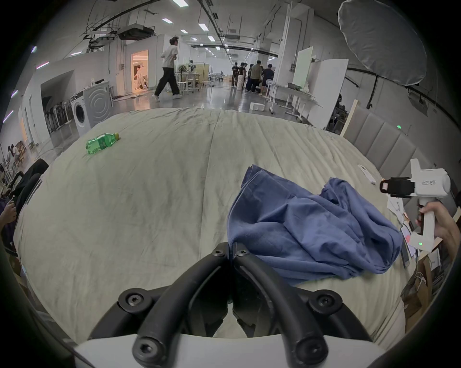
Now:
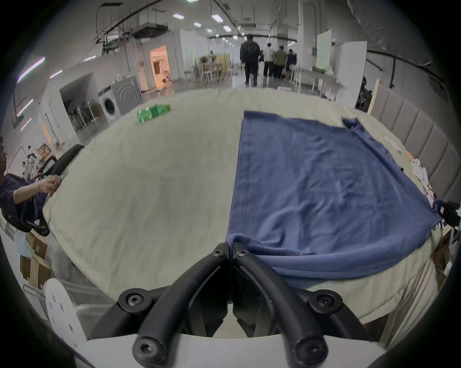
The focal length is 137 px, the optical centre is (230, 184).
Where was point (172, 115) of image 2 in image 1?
[116, 149]
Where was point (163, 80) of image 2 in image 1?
[140, 87]
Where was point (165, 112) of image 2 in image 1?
[112, 143]
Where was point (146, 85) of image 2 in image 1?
[123, 90]
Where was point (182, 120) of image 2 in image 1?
[120, 160]
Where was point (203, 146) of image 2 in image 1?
[125, 209]
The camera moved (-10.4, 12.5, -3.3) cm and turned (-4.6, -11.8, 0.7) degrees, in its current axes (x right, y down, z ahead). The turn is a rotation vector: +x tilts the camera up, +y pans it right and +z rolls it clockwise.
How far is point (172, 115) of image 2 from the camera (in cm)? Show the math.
Match in image 1: (116, 149)
Lens distortion: too large to triangulate
Depth ≈ 48.7 cm
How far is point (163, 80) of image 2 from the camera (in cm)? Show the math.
Match in image 1: (140, 87)
Lens distortion: too large to triangulate
Depth ≈ 517.3 cm
